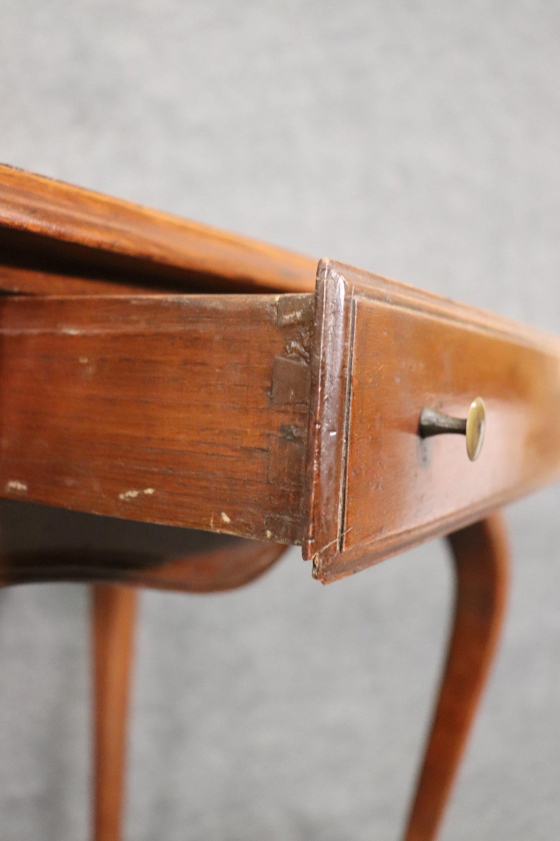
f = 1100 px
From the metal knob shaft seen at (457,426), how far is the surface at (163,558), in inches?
5.4 inches
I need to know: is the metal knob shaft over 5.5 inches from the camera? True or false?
true
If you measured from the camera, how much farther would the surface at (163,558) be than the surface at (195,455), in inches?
4.2 inches
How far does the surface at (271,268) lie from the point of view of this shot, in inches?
14.5 inches
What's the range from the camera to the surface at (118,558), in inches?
15.8 inches
